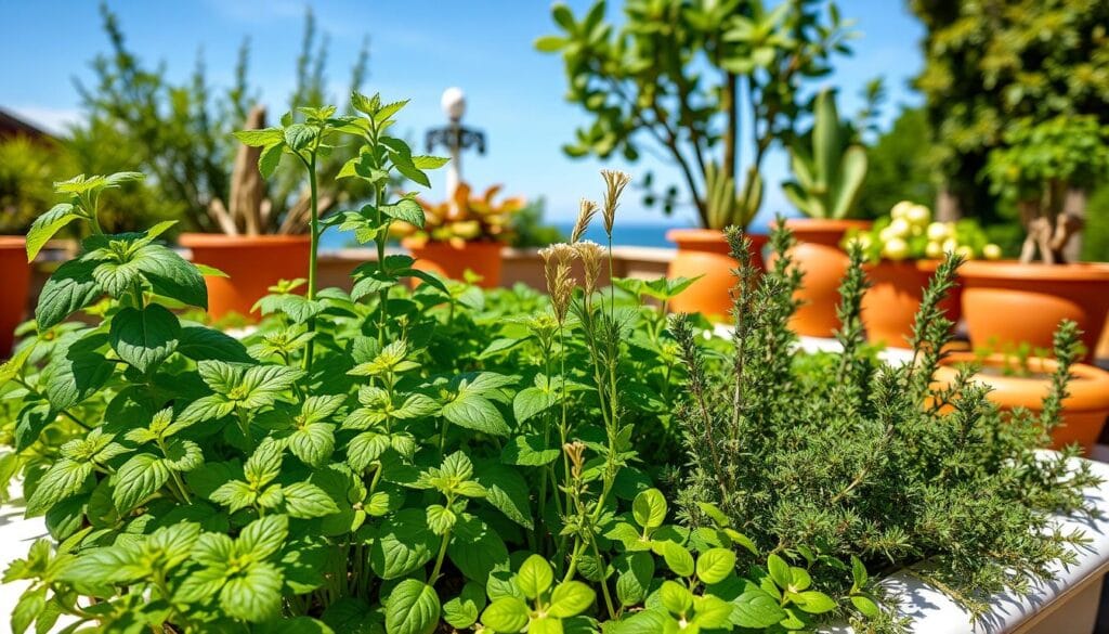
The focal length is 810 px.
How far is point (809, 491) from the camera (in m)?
0.921
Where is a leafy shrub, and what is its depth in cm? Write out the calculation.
Pixel: (873, 449)
Edge pixels: (690, 372), (1079, 535)
Apparent span = sqrt((1079 - 690)^2 + (535 - 372)^2) = 422 px
Actual span: about 49.4 cm
Depth = focal length * actual span / apparent span = 810 * 49.4 / 422 = 94.8 cm
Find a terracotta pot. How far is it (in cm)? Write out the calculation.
Pixel: (246, 267)
Edge pixels: (193, 261), (308, 257)
Apparent span = sqrt((308 - 193)^2 + (261 - 257)^2) = 115 px
Actual span: about 28.7 cm
Depth = focal length * actual span / apparent span = 810 * 28.7 / 115 = 202.1 cm
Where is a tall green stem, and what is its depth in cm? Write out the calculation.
Pixel: (313, 255)
Edge pixels: (311, 370), (313, 150)
Apparent span = sqrt((313 - 311)^2 + (370 - 150)^2) = 220 px
Actual span: about 25.4 cm
Depth = focal length * actual span / apparent span = 810 * 25.4 / 220 = 93.5 cm
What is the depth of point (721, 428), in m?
0.939
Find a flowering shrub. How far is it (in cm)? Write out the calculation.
Pixel: (922, 236)
Edge pixels: (848, 233), (1001, 247)
Apparent span = sqrt((1001 - 848)^2 + (247 - 233)^2) = 154 px
Actual span: about 39.9 cm
Depth = focal length * actual span / apparent span = 810 * 39.9 / 154 = 209.9 cm
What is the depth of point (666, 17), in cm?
260.8
